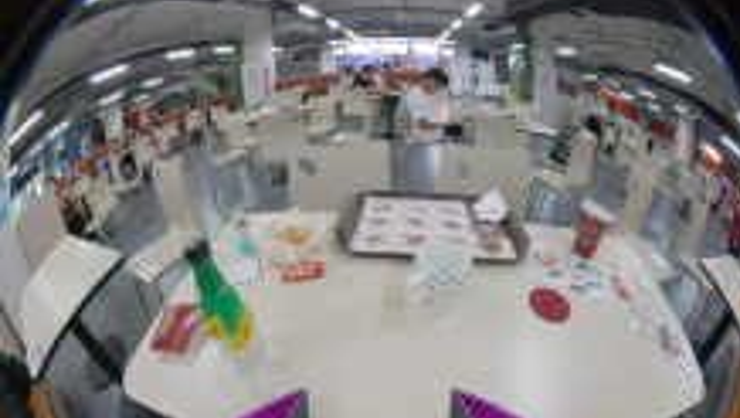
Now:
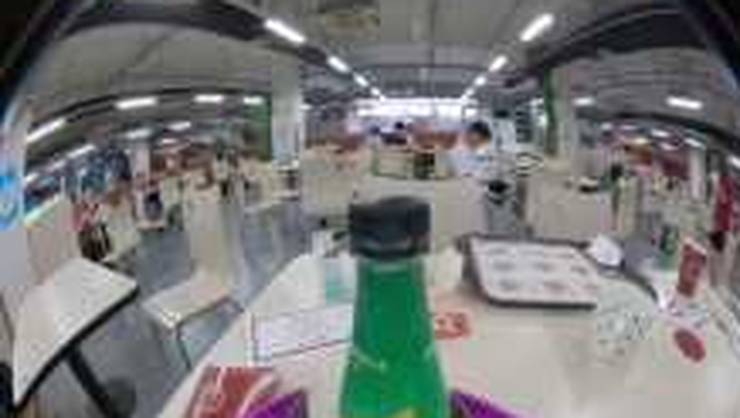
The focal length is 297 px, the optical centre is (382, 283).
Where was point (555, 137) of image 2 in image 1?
[531, 82]
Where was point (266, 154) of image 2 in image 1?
[237, 101]
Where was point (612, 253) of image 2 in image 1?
[497, 209]
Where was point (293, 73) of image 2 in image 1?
[264, 21]
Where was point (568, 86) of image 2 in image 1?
[550, 36]
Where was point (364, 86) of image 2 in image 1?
[337, 28]
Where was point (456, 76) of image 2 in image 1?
[433, 18]
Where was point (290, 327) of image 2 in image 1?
hidden
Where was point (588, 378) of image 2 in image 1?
[399, 316]
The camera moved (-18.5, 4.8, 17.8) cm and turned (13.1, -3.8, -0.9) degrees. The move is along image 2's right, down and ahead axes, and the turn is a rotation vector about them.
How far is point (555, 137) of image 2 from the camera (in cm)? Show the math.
In image 1: (531, 82)
Lens distortion: too large to triangulate
Estimated depth ≈ 525.5 cm
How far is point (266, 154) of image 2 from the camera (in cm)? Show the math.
In image 1: (237, 101)
Lens distortion: too large to triangulate
Estimated depth ≈ 641.0 cm
